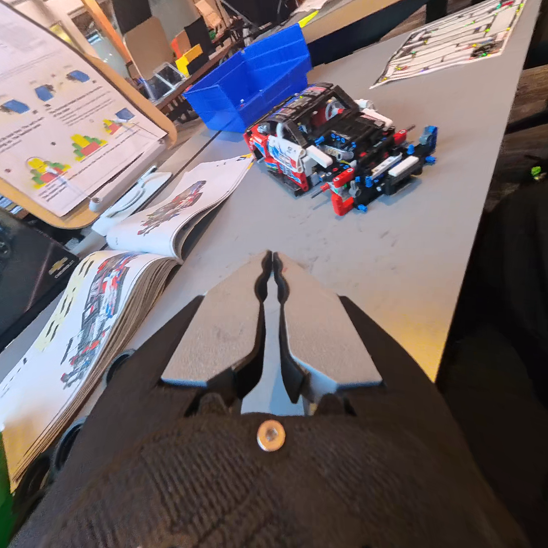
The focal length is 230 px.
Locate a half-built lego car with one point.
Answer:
[335, 143]

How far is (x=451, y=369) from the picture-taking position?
203 millimetres

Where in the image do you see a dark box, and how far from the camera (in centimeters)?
[25, 268], 44.2 centimeters

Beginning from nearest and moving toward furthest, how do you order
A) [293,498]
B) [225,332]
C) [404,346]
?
1. [293,498]
2. [225,332]
3. [404,346]

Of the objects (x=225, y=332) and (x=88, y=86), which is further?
(x=88, y=86)

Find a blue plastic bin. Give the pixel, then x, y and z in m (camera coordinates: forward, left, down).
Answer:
[252,82], at (0.697, 0.065, -0.574)

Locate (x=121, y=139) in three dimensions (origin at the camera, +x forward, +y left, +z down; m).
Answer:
(0.481, 0.318, -0.279)

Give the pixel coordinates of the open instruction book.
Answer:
(96, 300)

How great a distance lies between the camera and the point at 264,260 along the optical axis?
12.0 cm

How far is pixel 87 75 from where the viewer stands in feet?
1.553

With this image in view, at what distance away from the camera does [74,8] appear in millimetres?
4779

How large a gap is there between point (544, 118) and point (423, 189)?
1152 millimetres

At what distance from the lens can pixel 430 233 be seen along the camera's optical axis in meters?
0.184

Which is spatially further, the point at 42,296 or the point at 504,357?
the point at 42,296

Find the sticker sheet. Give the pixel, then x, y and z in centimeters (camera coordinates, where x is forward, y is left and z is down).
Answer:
[449, 40], at (36.0, -27.1, -36.1)

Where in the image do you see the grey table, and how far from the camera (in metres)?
(341, 268), 0.201 metres

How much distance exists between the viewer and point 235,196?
0.367m

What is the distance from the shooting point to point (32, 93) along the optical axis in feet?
1.395

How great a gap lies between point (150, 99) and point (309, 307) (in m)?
2.482

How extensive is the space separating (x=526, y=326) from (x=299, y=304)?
0.749ft

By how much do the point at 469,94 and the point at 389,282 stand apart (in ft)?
0.866

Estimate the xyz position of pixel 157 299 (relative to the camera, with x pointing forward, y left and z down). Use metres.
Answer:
(0.292, 0.148, 0.033)

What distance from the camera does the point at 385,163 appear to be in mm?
225
